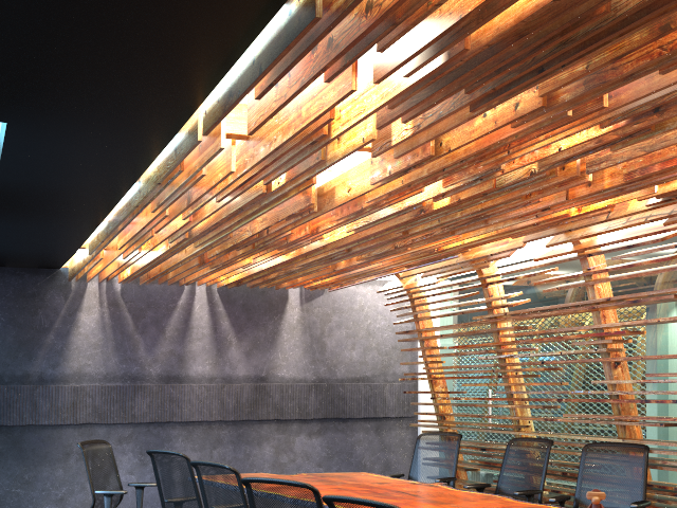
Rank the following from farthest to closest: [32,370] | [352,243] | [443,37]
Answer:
[32,370] → [352,243] → [443,37]

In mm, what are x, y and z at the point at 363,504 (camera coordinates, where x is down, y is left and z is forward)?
(992, -99, 3857)

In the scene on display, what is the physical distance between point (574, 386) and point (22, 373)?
20.2 feet

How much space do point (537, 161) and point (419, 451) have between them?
16.3ft

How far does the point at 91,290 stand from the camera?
443 inches

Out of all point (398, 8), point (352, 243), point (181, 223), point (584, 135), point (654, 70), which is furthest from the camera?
point (352, 243)

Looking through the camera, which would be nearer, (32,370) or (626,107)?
(626,107)

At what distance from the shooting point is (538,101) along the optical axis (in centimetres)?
435

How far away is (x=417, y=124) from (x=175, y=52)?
4.48 ft

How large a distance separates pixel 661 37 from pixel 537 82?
2.04 feet

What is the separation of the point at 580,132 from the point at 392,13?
196cm

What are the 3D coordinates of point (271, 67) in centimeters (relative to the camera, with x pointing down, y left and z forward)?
(-78, 28, 382)

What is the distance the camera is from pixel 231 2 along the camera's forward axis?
11.5 feet

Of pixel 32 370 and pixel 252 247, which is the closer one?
pixel 252 247

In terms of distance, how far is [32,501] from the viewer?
10.7 m

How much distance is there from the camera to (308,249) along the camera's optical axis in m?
8.74

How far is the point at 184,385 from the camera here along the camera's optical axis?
453 inches

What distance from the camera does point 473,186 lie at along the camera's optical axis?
6.01 meters

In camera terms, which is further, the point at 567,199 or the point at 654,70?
the point at 567,199

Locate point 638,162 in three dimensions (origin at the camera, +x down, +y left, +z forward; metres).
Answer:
(-0.55, -1.80, 5.56)

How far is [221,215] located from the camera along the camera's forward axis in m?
7.08

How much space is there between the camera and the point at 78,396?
36.1 ft

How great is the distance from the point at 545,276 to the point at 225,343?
402 cm
